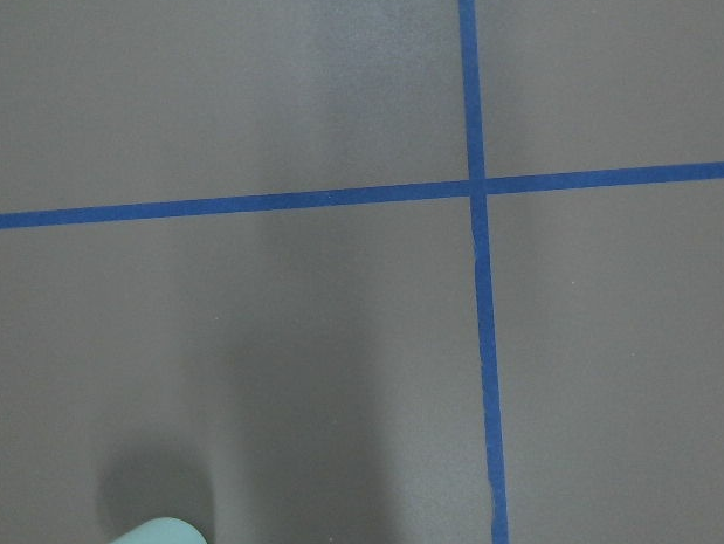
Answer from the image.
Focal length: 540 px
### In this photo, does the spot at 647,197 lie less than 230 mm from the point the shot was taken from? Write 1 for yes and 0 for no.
0

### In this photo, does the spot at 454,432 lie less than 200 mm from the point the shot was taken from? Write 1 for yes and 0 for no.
0

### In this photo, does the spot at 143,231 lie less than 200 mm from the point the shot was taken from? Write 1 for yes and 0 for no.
0

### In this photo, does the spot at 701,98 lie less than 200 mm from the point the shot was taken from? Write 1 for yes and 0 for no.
0

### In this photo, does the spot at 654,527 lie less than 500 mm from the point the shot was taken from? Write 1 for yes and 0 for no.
1

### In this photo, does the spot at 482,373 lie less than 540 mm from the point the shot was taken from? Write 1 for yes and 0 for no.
1

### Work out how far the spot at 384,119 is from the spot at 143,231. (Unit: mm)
172 mm

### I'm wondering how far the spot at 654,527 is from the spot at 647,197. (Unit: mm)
201 mm

